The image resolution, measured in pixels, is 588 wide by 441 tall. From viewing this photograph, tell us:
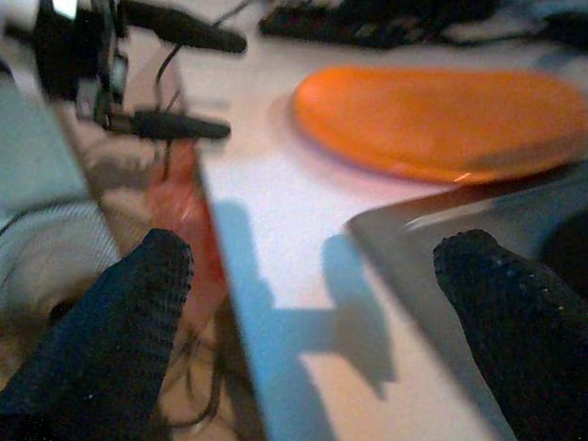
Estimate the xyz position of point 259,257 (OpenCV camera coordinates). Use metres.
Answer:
(-0.017, 0.018, 0.184)

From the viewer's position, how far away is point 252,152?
27.4cm

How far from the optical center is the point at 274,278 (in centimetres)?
17.3

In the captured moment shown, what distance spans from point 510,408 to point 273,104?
327mm

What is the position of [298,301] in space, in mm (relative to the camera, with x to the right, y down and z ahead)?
(2, 34, 161)

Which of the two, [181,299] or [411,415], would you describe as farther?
[411,415]

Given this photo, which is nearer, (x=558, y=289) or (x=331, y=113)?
(x=558, y=289)

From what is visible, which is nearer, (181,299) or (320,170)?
(181,299)

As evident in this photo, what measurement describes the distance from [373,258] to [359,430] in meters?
0.078

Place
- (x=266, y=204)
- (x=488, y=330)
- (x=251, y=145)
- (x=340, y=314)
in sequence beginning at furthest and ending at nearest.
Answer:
(x=251, y=145), (x=266, y=204), (x=340, y=314), (x=488, y=330)

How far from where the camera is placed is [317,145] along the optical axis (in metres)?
0.275

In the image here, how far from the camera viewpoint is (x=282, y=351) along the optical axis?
0.142 meters

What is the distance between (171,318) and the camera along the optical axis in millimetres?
84

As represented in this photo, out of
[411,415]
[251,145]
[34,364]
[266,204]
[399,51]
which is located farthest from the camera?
[399,51]

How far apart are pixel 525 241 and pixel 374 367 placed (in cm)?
10.1

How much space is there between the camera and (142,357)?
0.231 feet

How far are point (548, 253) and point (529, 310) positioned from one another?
12.7 centimetres

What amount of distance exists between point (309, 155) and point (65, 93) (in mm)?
152

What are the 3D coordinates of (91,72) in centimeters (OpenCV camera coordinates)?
(-11.2, -8.3, 20.7)

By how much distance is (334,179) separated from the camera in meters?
0.237

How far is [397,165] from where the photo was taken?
233 millimetres

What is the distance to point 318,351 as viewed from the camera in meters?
0.141

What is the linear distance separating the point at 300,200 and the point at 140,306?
15.7cm
